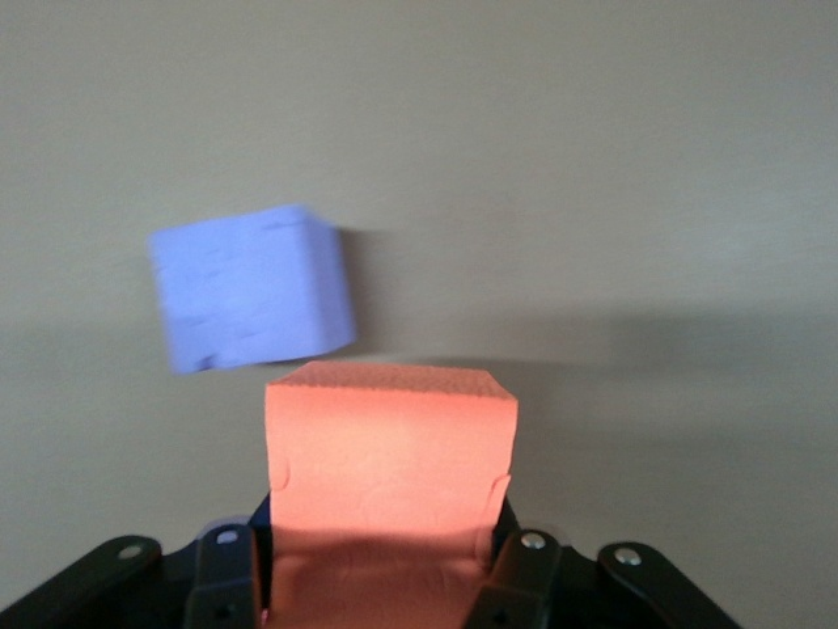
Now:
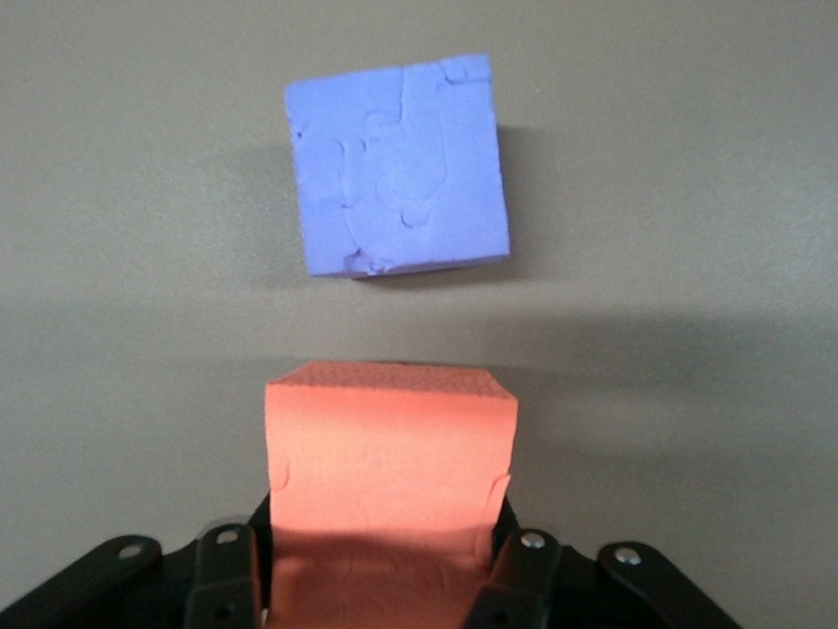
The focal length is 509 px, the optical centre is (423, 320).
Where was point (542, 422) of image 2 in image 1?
hidden
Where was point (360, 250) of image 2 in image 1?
[213, 354]
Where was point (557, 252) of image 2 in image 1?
[401, 328]
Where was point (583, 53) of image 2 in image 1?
[411, 168]
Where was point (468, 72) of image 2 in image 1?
[283, 219]
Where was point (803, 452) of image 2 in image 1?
[608, 479]
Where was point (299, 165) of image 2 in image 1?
[163, 293]
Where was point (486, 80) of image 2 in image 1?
[297, 224]
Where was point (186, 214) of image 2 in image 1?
[102, 310]
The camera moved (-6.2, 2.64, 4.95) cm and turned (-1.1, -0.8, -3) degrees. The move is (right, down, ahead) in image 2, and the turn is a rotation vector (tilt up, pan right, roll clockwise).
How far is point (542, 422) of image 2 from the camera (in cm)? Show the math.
Same point in image 1: hidden, so can't triangulate
Depth ≈ 21.1 cm
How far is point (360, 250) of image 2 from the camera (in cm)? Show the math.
Same point in image 1: (213, 354)
Lens distortion: small
With the camera's turn undone = (213, 354) rotated by (1.1, 0.8, 3) degrees = (220, 333)
Parallax in x = 220 - 360 = -140 px
Pixels from centre = 220 - 423 = -203 px
Depth = (focal length · move right - pixels from centre · move ahead) / parallax = (509 · (-6.2) - (-203) · 4.95) / (-140) = (-3155.8 - (-1004.85)) / (-140) = -2150.95 / (-140) = 15.4 cm
